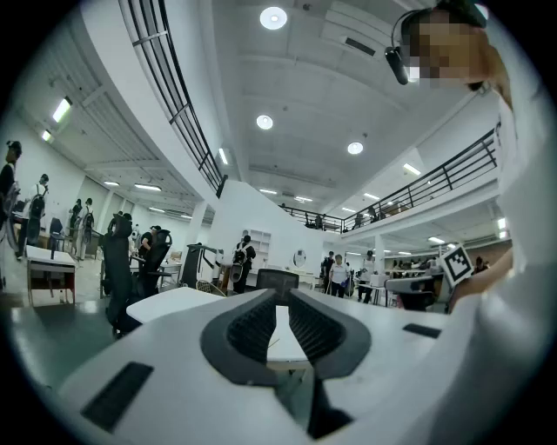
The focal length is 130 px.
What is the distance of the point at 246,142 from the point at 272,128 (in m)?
1.569

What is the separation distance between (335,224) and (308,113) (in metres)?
5.151

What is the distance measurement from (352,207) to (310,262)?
19.436ft

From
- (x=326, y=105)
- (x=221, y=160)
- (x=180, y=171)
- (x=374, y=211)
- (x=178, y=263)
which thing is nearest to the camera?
(x=180, y=171)

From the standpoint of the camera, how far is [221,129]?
3.803m

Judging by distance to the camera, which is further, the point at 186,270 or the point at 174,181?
the point at 174,181

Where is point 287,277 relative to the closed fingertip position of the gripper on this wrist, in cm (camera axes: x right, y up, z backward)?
(9.6, -59.8, -136.4)

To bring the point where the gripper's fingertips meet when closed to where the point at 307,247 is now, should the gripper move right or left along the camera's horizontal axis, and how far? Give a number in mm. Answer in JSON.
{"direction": "right", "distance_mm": 997}

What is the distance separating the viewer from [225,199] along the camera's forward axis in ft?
15.041

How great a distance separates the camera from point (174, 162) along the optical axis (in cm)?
200.4

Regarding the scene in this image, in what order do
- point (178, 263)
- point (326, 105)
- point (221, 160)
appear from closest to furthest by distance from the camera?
point (178, 263), point (326, 105), point (221, 160)

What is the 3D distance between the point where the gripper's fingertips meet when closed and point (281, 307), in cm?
103.3

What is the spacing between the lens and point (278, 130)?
4.612 metres

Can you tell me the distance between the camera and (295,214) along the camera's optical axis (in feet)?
22.168

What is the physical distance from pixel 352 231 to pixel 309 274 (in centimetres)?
270.3

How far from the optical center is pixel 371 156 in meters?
4.473

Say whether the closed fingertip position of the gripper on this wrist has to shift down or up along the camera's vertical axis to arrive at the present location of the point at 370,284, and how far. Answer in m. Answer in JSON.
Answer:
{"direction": "down", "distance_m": 1.334}

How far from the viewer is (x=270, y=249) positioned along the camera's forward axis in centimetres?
417.5

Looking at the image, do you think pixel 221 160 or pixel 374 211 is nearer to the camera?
pixel 374 211

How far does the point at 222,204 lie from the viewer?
14.823 feet

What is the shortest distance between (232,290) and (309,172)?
6353 mm

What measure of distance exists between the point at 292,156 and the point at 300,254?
4.497 meters

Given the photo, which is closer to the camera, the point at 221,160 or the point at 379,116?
the point at 379,116

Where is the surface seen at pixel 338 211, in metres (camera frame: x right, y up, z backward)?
(4.226, 0.791, -8.840)

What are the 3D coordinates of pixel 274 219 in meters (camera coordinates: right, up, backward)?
(-0.147, 0.112, -4.511)

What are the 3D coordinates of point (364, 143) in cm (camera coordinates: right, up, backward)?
(329.4, 305.5, -407.3)

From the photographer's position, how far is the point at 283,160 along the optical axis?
6.171 meters
